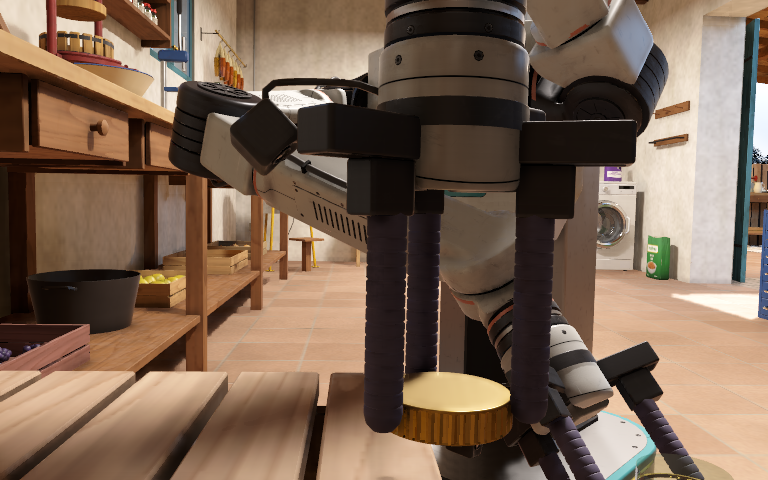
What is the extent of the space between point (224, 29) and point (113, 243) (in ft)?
10.313

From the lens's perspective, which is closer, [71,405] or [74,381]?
[71,405]

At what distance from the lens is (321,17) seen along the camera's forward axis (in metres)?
6.133

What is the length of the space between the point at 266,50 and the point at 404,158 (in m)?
6.275

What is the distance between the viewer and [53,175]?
2.449 m

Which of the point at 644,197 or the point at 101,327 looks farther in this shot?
the point at 644,197

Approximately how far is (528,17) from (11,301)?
1.956 metres

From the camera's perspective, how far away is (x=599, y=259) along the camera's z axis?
582.6cm

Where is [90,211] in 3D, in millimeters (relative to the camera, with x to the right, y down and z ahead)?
(-1334, -130, 2797)

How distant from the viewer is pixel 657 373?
2.320m

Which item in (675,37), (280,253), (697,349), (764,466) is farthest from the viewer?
(675,37)

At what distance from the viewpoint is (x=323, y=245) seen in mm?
6282

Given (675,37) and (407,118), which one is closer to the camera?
(407,118)

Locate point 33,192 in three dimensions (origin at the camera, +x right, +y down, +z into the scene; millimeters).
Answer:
(-1211, -164, 2126)

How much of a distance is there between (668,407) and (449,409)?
193.3 centimetres

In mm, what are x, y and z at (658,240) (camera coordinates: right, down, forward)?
(2330, 4, 5223)

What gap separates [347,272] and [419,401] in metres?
5.099

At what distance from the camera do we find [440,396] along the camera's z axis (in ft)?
0.921

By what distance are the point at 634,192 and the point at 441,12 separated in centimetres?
602.6

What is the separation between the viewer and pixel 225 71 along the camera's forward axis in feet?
16.351

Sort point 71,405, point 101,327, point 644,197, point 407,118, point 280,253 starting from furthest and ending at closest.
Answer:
point 644,197
point 280,253
point 101,327
point 71,405
point 407,118

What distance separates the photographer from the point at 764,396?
2.062m

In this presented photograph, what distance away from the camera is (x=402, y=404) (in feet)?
0.882
